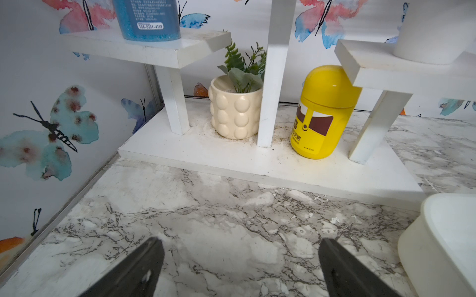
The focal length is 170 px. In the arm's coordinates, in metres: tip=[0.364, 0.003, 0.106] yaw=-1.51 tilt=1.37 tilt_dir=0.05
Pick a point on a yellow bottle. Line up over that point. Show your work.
Yellow bottle: at (329, 96)
Where the gripper would land: (236, 296)
Offset right in the image ≈ 0.112 m
Offset up in the image ≈ 0.157 m
Image right, in the arm's axes = (cos(yaw), sin(yaw)) = (cos(-1.51), sin(-1.51)) = (0.061, -0.998)
Image up, in the arm's axes = (-sin(yaw), cos(yaw)) = (0.998, 0.061)
Move = offset right · image right + offset up · image up = 0.112 · (0.061, -0.998) + 0.157 · (0.998, 0.061) = (0.164, -0.102) m
New position = tip + move = (0.364, 0.003) + (0.164, -0.102) = (0.528, -0.099) m
Length of the move = √(0.164² + (-0.102)²) = 0.193 m
Lined up before the move (within 0.02 m)? 0.193 ≥ 0.02, so no
